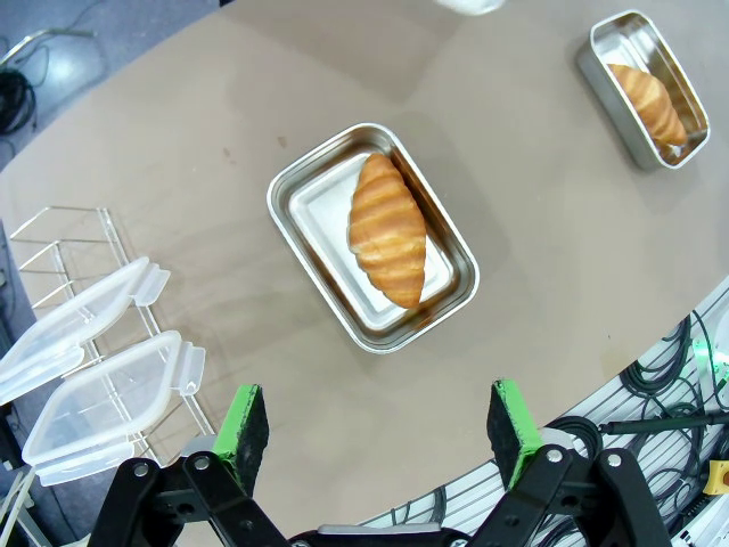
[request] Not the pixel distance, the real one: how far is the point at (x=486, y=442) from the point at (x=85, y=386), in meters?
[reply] 0.444 meters
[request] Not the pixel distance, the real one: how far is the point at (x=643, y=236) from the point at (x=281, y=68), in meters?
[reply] 0.452 meters
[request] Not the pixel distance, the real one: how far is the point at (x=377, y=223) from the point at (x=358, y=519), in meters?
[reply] 0.332 meters
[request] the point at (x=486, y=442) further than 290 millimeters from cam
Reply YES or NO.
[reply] YES
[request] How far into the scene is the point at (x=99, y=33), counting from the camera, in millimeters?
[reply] It's roughly 1190 millimeters from the lens.
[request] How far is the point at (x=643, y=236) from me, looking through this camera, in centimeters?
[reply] I'd estimate 41.4 centimeters.
